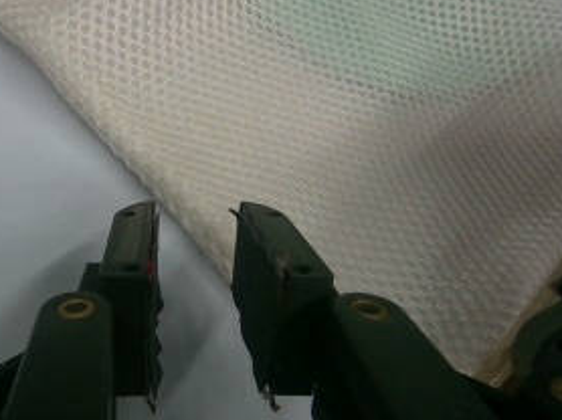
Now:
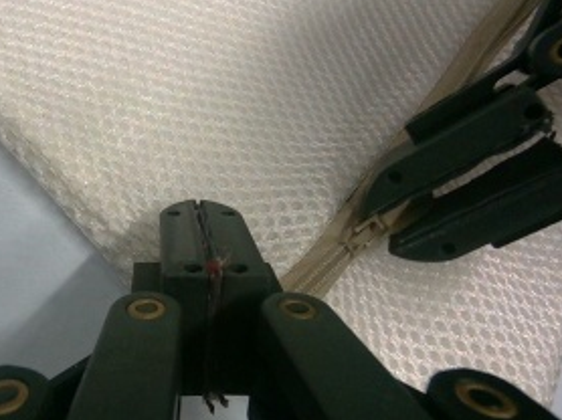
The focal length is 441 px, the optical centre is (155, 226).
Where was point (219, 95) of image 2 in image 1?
[377, 210]
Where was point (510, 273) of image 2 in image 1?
out of view
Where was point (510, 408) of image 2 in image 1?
on the gripper
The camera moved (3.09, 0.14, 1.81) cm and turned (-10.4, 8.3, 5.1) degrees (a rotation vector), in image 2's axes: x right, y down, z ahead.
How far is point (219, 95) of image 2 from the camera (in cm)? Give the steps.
In image 1: (377, 210)
Lens distortion: small
With the camera's turn undone = (377, 210) rotated by (10.4, -8.3, -5.1) degrees = (301, 115)
Parallax in x = 301 − 219 = 82 px
Pixels from centre = 301 − 155 = 146 px
Depth = (focal length × move right − pixels from centre × move ahead) ÷ parallax = (441 × 3.09 − 146 × 1.81) ÷ 82 = (1362.69 − 264.26) ÷ 82 = 1098.43 ÷ 82 = 13.4 cm
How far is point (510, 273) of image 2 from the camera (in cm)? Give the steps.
In image 1: out of view, so can't triangulate
Depth ≈ 13.5 cm
